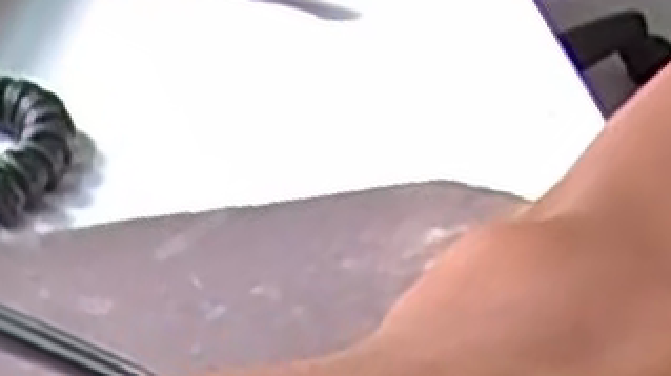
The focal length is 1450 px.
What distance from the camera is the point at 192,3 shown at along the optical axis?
17.94 inches

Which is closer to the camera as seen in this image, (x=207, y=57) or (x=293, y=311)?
(x=293, y=311)

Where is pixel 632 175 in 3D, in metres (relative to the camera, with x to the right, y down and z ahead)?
(0.047, -0.002, 0.234)

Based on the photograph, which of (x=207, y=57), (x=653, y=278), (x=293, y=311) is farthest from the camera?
(x=207, y=57)

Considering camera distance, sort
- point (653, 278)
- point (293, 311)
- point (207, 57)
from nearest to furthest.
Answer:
point (653, 278), point (293, 311), point (207, 57)

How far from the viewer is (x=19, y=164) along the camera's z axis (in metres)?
0.351

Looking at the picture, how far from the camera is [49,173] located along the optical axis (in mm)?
357

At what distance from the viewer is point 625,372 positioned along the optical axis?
17.4 cm

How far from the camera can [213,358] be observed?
306 millimetres

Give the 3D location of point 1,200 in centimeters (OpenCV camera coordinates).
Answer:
(-8.2, 0.3, 34.9)

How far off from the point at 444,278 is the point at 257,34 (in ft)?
0.888

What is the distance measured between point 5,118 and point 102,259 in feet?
0.228

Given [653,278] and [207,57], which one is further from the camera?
[207,57]

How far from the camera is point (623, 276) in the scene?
0.196 m

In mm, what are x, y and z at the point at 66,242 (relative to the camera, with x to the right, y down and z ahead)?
(-63, 13, 336)

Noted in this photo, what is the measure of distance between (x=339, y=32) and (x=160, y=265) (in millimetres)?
138

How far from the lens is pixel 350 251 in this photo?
327 millimetres

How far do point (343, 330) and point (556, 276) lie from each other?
0.401 feet

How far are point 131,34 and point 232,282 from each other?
0.189 metres

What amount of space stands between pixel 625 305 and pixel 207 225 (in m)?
0.160

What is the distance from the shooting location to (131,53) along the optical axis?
1.637ft

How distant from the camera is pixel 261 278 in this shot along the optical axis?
0.321 metres
